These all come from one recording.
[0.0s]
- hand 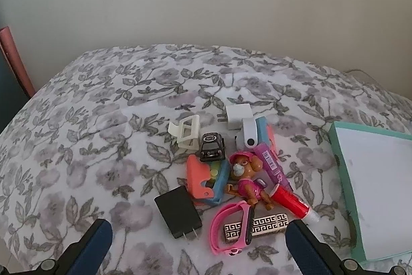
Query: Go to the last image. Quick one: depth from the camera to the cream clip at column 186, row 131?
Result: 31.3 centimetres
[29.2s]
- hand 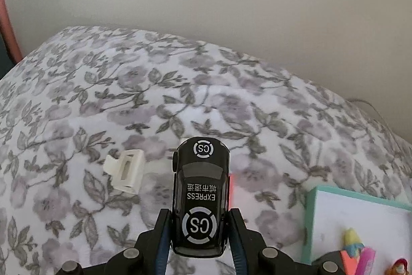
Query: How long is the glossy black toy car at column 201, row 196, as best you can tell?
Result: 6.9 centimetres
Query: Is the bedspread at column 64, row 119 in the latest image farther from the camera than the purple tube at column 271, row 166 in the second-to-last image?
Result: yes
